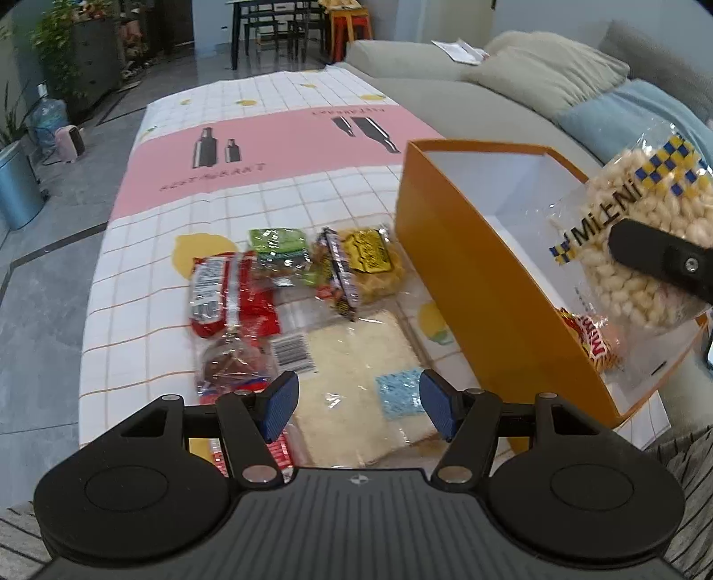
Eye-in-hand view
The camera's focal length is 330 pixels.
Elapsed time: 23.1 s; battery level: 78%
i need the depth for the surface at (302,63)
[centimetres] No need to be exact. -> Its depth is about 248 centimeters.
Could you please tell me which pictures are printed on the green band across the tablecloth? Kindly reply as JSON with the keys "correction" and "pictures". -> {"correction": "The band across the tablecloth is pink, not green.", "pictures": "bottles"}
Tell me the distance from the camera to the brown pastry at (232,361). [centimetres] No need to be exact. -> It's 22 centimeters away.
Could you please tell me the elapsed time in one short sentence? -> The elapsed time is 23.1 s.
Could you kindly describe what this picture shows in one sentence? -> The picture shows a table in a room with several packets on a checked cloth, an open box on its side with a sofa behind it, and black gripper parts in the foreground.
Say the depth of the flat pale packet at (356,357). [centimetres] No need to be exact. -> Roughly 24 centimeters.
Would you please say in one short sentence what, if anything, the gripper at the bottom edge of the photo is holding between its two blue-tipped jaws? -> It does not appear to be holding anything.
